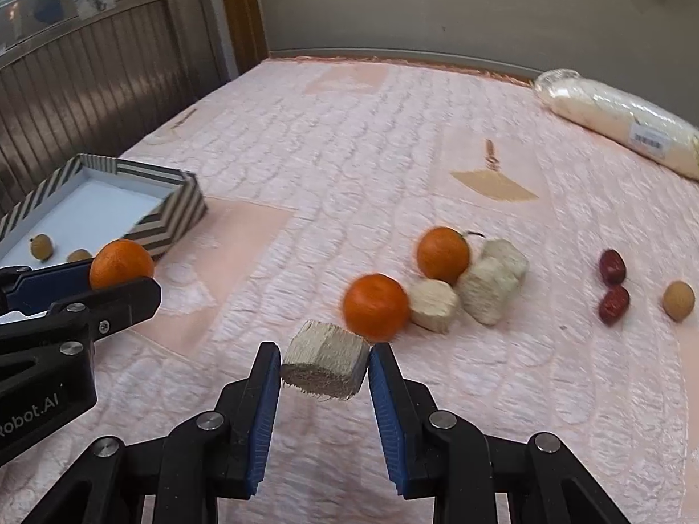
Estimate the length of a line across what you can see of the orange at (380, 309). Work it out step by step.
True size ≈ 3.3 cm
Edge pixels: (346, 292), (406, 322)
Size in pixels = √((406 − 346)² + (322 − 292)²) = 67 px
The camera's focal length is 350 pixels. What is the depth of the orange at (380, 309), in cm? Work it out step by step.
Depth = focal length × true size ÷ size in pixels = 350 × 3.3 ÷ 67 = 17.2 cm
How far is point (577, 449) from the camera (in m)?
0.117
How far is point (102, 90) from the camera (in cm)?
45.3
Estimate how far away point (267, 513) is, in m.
0.123
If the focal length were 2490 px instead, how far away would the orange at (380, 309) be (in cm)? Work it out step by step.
Depth = focal length × true size ÷ size in pixels = 2490 × 3.3 ÷ 67 = 122.6 cm
